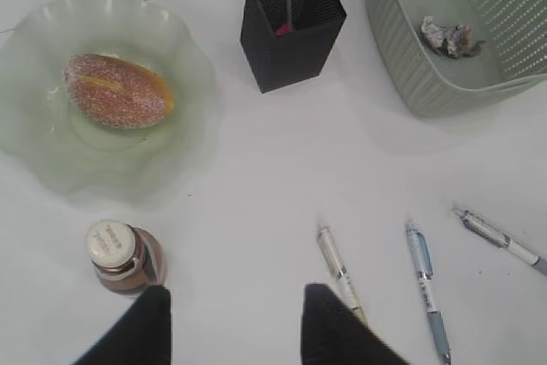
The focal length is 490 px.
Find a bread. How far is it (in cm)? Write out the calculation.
Pixel: (118, 92)
Edges: (64, 78), (172, 109)
Span in the image = sqrt((172 - 64)**2 + (109 - 78)**2) = 112 px
Actual span ~ 11.1 cm
Depth = focal length * actual span / span in the image = 490 * 11.1 / 112 = 48.6 cm
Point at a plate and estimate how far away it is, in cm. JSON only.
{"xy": [73, 154], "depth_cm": 50.5}
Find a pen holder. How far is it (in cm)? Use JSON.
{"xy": [283, 59], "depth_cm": 48.9}
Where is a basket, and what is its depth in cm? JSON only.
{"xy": [501, 1], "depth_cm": 55.2}
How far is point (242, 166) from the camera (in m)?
0.522
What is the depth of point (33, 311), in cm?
46.9
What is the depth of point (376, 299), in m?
0.489
